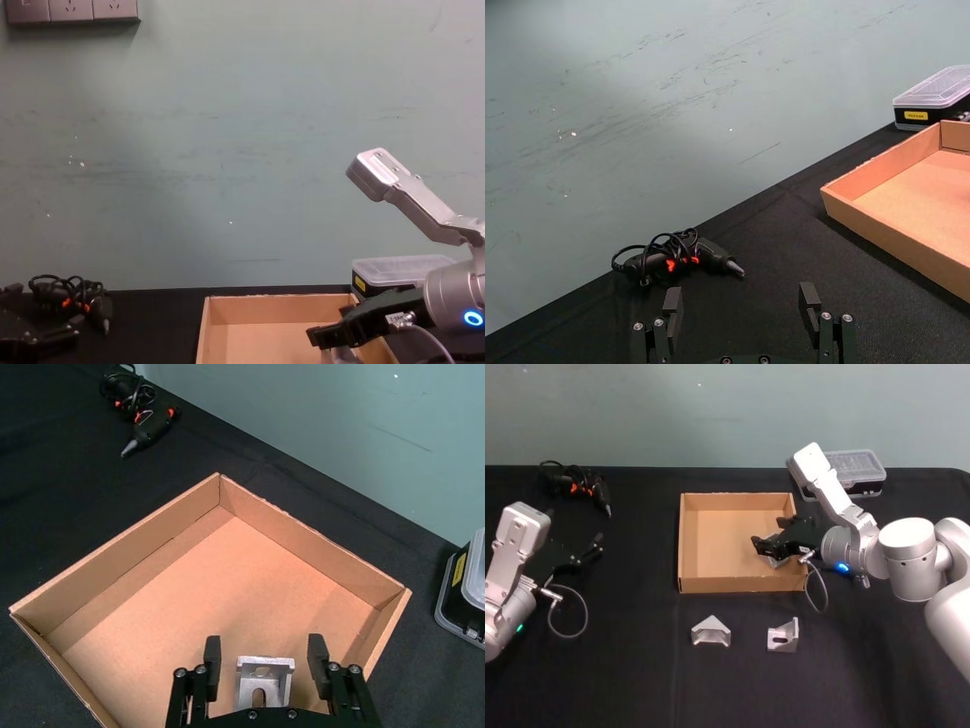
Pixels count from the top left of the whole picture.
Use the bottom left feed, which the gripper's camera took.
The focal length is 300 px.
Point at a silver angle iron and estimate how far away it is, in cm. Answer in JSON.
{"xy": [264, 686], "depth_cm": 20.2}
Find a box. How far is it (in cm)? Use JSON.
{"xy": [304, 542], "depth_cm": 27.1}
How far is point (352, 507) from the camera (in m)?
0.339
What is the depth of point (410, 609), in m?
0.264
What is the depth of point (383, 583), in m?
0.241
